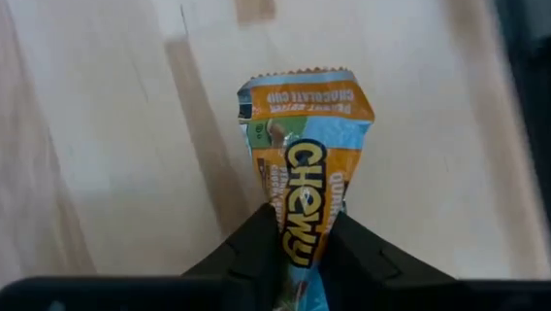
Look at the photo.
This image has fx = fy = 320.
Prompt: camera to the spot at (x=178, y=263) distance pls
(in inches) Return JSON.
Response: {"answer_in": 4.3}

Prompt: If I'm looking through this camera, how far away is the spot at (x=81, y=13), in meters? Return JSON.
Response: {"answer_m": 0.106}

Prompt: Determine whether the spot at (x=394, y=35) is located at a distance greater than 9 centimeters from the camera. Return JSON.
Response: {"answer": true}

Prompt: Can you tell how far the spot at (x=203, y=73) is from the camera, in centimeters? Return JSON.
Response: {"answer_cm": 11.3}

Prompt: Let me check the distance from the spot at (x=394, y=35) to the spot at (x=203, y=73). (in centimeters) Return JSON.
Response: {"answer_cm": 7.9}

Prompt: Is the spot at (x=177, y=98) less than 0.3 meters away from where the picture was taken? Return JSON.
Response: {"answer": true}

